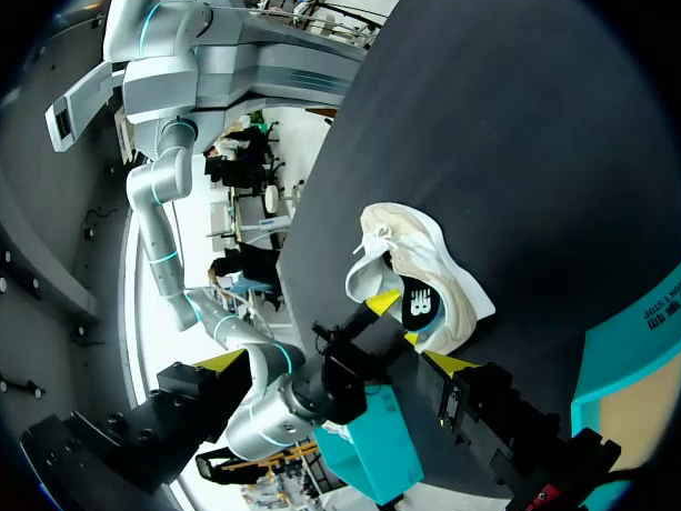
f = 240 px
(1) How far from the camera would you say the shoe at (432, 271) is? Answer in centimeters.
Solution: Its depth is about 28 centimeters.
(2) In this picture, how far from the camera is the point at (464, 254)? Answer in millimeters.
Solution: Looks like 308 millimeters.
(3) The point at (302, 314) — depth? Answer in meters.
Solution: Maybe 0.95 meters.
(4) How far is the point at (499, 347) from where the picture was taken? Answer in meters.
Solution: Maybe 0.26 meters.
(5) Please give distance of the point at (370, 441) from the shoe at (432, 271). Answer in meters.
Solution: Looks like 0.40 meters.
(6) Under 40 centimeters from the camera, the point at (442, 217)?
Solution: Yep.
